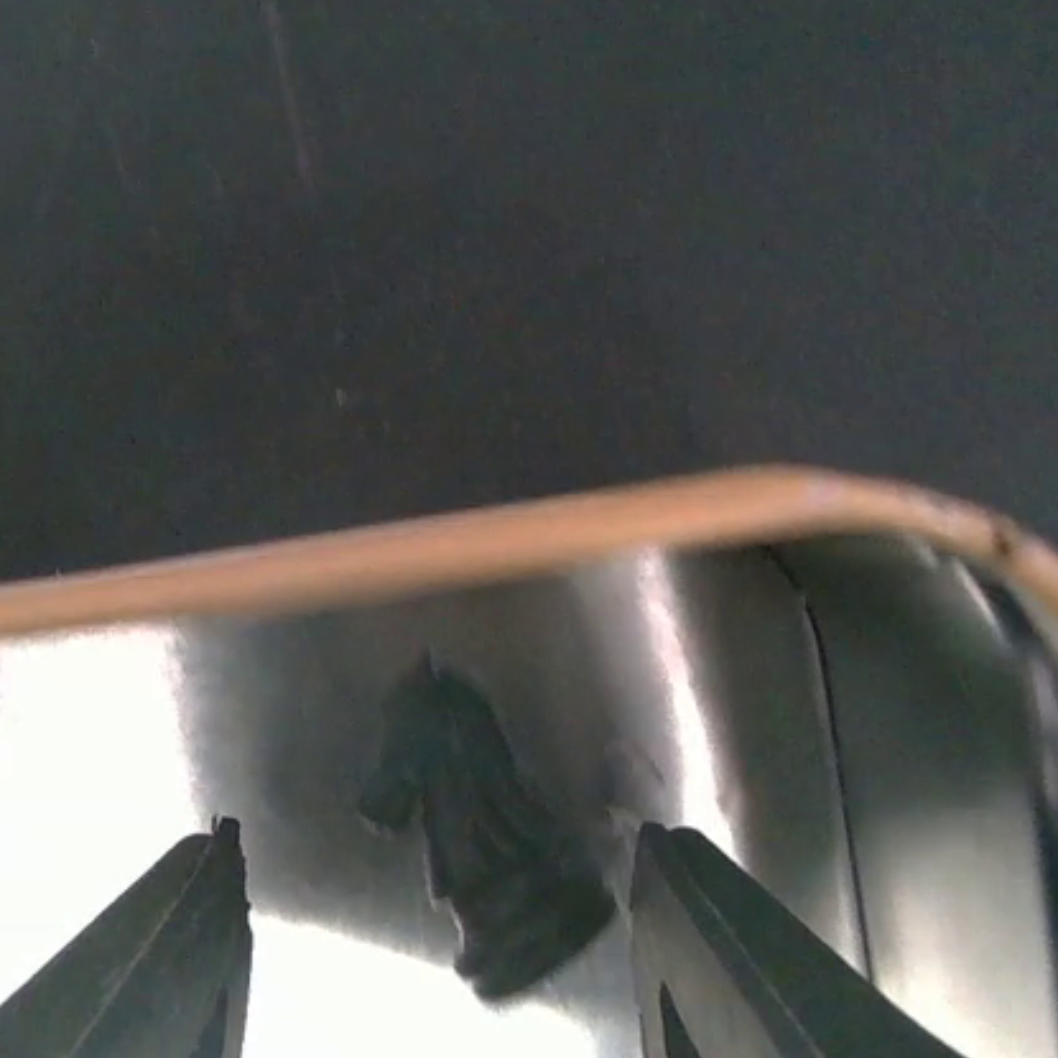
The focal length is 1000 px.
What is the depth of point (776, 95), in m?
0.11
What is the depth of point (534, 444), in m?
0.11
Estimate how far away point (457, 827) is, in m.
0.11
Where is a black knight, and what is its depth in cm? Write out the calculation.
Pixel: (480, 829)
Endpoints: (390, 694), (559, 970)
Span in the image = √((559 − 390)² + (970 − 694)²) = 324 px
Real span ≈ 3.4 cm
Depth = focal length × real span / span in the image = 1000 × 3.4 / 324 = 10.5 cm
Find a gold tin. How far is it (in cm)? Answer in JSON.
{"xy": [370, 562], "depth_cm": 5.8}
